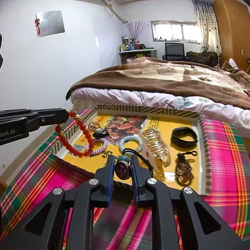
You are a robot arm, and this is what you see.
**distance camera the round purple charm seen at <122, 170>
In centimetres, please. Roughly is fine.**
11 cm

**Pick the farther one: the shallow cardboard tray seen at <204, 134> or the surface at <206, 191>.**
the shallow cardboard tray seen at <204, 134>

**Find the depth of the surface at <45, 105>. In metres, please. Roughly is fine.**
1.15 m

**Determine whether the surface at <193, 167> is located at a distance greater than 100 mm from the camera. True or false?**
true

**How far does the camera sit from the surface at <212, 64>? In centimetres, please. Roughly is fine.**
155 cm

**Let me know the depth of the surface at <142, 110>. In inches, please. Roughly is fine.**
14 in

